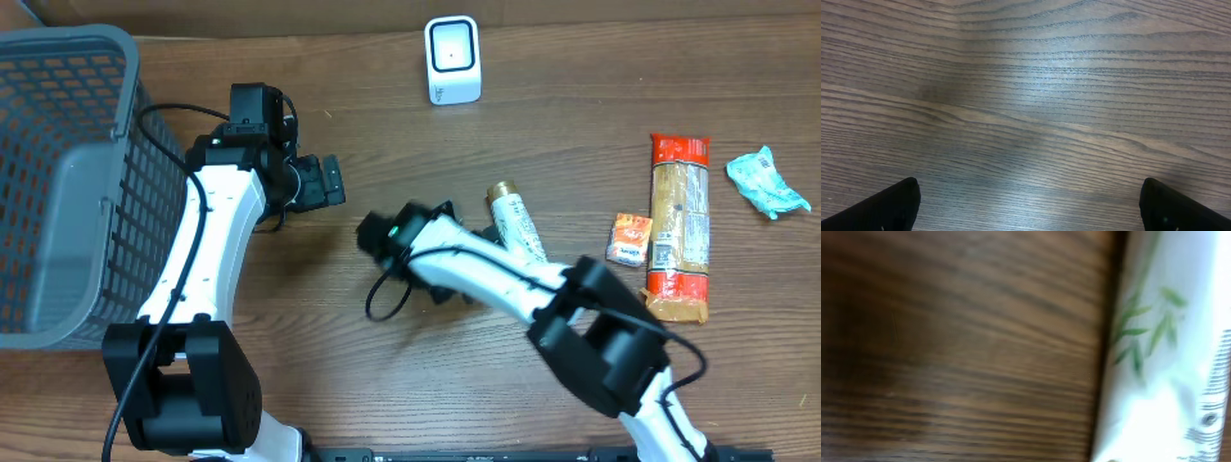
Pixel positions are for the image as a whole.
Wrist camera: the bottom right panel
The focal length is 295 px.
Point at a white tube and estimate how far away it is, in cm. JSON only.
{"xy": [1172, 380], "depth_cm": 12.3}
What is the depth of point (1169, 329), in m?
0.114
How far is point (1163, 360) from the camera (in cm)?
12.0
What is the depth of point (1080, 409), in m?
0.145
